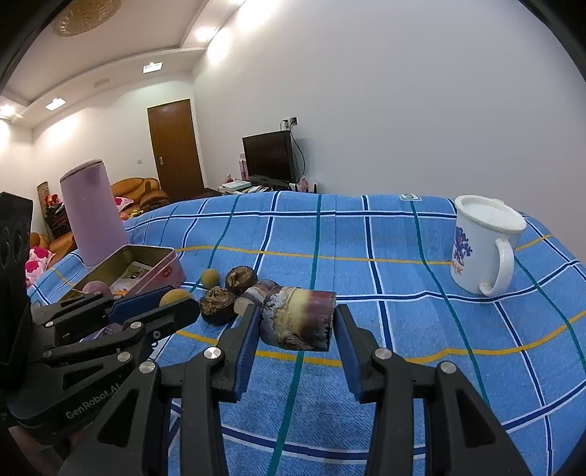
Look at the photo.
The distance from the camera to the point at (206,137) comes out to 333.5 cm.
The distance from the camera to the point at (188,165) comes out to 377.4 cm.
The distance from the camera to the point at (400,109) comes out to 95.6 cm.
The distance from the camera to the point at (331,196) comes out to 36.4 cm.
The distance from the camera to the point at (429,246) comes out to 28.5 cm.
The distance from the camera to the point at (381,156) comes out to 119.3 cm.
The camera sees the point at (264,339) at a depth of 11.4 cm.
